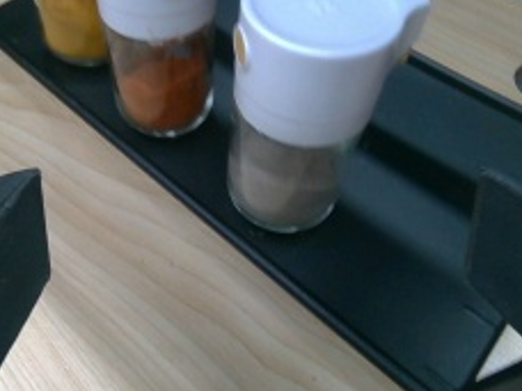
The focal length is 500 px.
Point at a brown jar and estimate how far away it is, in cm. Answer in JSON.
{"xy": [305, 97], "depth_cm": 17.9}
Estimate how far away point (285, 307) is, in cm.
25.9
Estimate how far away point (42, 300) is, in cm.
26.2
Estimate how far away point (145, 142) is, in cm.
30.5
